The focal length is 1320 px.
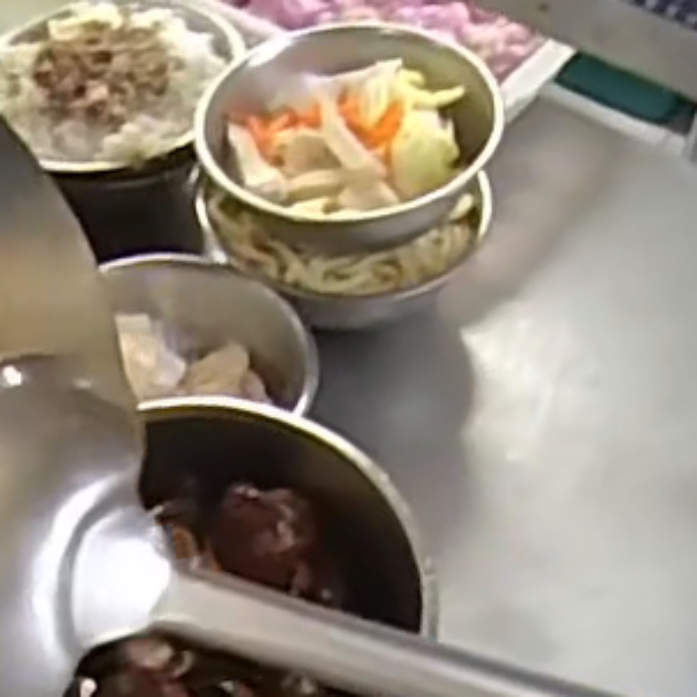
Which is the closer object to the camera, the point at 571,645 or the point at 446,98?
the point at 571,645

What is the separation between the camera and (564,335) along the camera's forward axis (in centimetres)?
79.0

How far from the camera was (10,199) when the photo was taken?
0.562 m

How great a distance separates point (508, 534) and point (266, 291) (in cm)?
18.3

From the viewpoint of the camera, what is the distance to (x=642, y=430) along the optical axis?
748 millimetres

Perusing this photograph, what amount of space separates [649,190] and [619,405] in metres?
0.171

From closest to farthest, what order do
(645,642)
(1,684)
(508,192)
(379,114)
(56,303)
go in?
(1,684) → (56,303) → (645,642) → (379,114) → (508,192)

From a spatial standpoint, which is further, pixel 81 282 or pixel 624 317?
pixel 624 317

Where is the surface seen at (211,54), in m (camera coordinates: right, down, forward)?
(-0.084, -0.181, 0.797)

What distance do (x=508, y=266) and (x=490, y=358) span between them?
77mm

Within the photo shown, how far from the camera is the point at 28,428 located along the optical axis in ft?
1.431

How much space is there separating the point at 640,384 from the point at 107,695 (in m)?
0.373

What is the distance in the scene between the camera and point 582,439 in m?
0.749

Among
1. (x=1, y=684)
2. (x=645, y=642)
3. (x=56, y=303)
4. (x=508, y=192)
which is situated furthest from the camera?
(x=508, y=192)

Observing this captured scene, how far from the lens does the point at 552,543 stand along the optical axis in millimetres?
712

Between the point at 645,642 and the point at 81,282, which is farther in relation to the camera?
the point at 645,642

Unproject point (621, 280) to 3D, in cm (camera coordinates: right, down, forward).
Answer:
(16.7, -4.2, 81.1)

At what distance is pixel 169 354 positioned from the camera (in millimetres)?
725

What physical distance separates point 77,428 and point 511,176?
528 mm

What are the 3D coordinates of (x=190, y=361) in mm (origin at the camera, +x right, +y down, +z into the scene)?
(-87, 7, 726)

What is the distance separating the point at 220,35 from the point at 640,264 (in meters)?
0.299

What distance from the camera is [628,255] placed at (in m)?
0.824

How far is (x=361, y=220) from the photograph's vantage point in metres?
0.696
